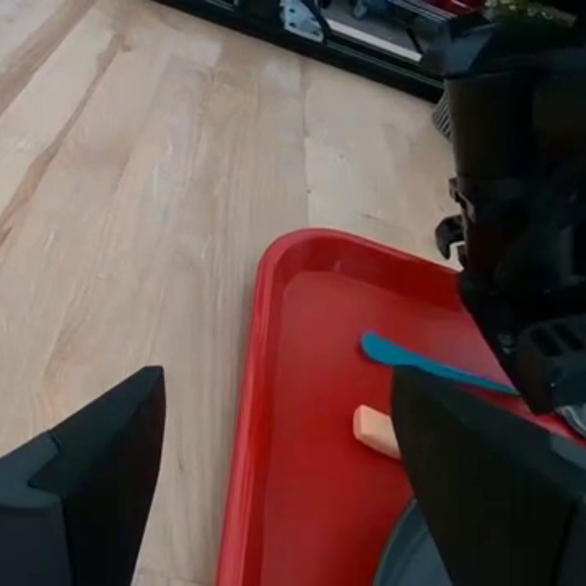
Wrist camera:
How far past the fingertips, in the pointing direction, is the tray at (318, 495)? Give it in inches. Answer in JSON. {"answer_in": 3.7}
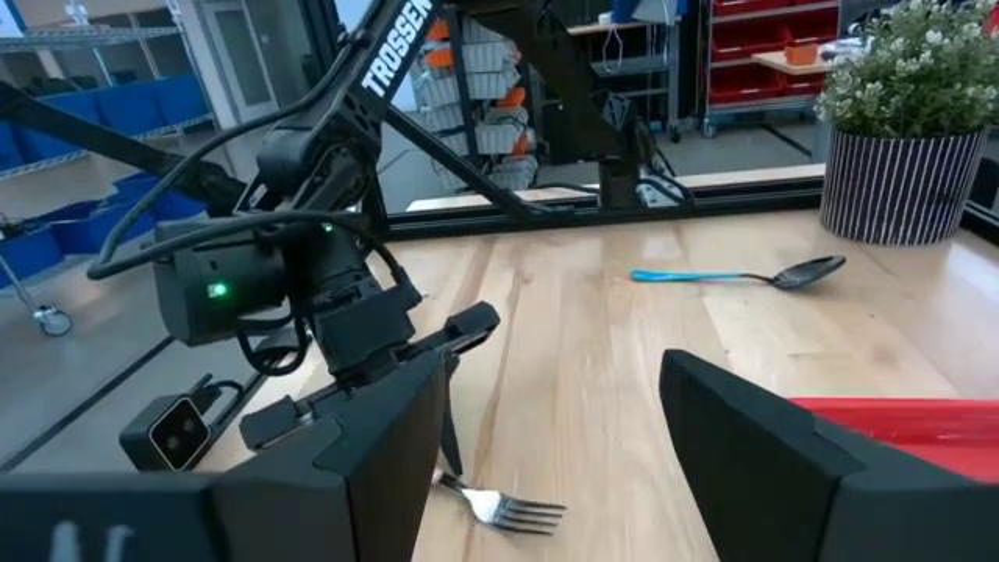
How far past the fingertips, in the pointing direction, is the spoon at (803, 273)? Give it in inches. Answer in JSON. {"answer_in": 13.3}
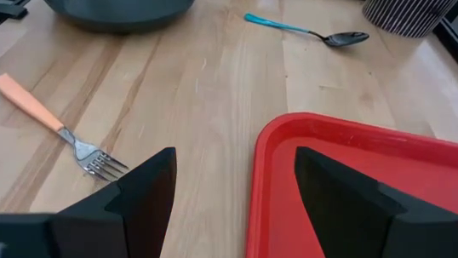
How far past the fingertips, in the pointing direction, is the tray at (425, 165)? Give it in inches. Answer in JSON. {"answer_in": 6.3}
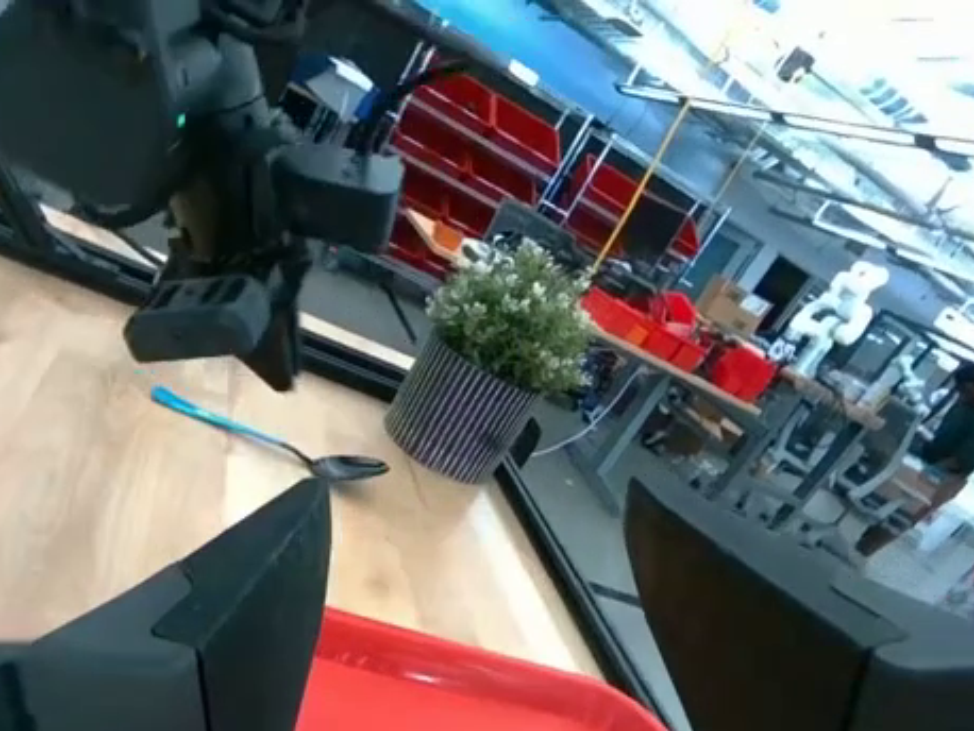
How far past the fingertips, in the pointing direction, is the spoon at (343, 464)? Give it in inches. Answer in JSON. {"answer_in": 15.5}
